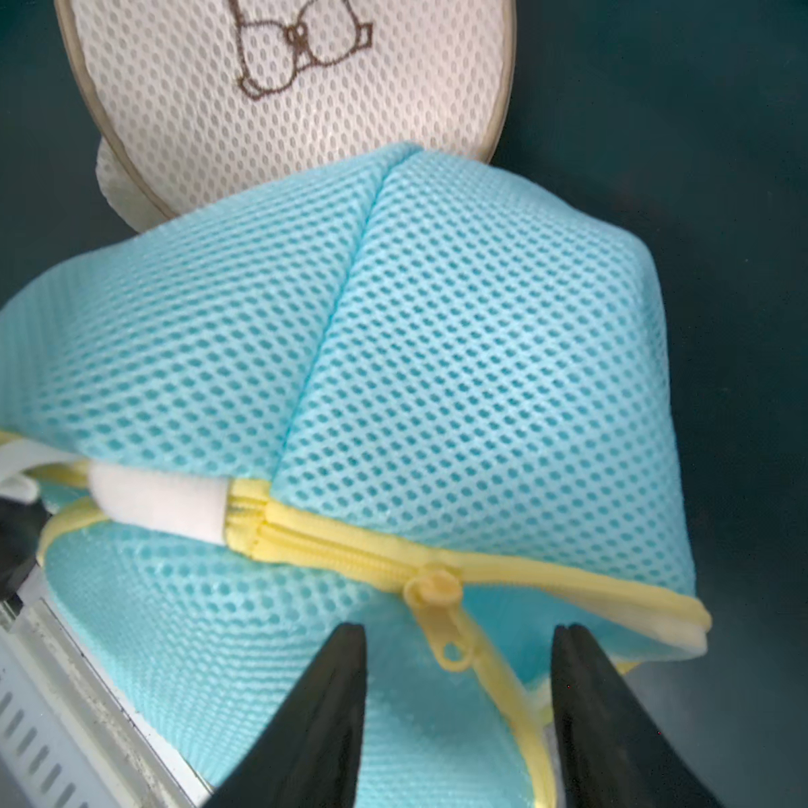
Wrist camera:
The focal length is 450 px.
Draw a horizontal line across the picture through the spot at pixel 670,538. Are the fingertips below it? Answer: Yes
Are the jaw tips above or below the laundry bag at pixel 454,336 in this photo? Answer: Below
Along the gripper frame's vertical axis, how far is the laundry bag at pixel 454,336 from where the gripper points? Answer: Up by 5.2cm
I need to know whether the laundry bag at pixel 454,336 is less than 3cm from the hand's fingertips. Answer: No
